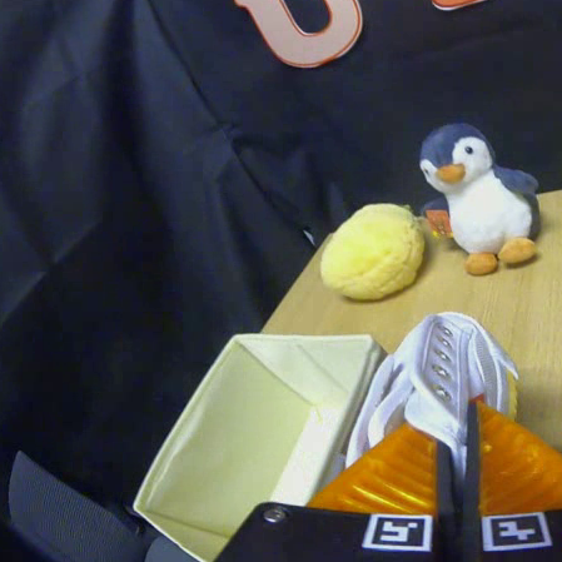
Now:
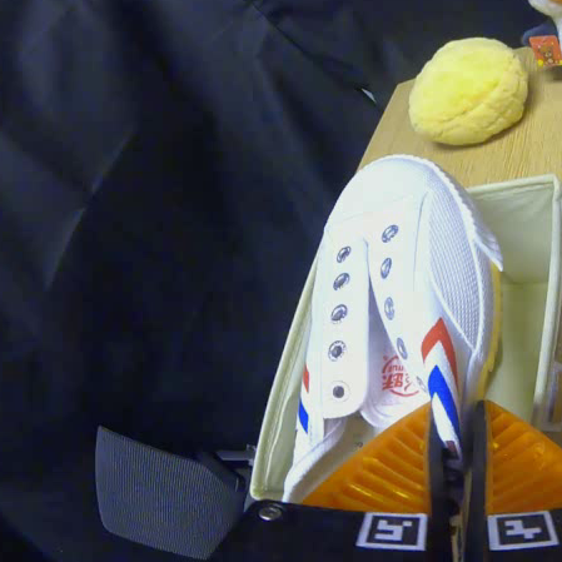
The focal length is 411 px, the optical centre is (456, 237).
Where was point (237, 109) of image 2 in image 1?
[191, 224]
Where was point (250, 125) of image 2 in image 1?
[200, 242]
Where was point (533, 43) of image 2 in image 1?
[429, 215]
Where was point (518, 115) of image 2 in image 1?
[410, 279]
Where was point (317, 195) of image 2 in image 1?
[248, 318]
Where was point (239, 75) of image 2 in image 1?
[199, 194]
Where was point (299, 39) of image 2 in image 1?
[256, 171]
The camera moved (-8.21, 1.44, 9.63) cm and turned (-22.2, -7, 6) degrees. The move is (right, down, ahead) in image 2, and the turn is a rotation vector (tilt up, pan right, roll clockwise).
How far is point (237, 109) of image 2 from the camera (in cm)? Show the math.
Same point in image 1: (191, 224)
Lens distortion: too large to triangulate
Depth ≈ 82.7 cm
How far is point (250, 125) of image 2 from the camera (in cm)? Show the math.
Same point in image 1: (200, 242)
Lens distortion: too large to triangulate
Depth ≈ 85.8 cm
